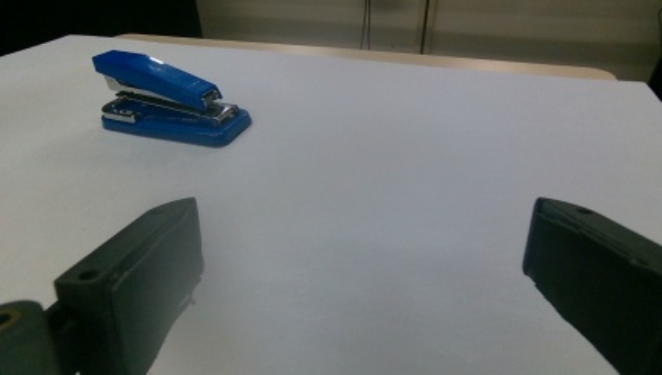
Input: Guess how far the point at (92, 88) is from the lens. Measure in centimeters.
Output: 37.7 centimeters
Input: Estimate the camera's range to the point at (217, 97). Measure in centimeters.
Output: 27.8 centimeters
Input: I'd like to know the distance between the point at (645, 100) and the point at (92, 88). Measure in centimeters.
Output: 54.3 centimeters
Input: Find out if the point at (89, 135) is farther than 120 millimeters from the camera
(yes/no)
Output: yes
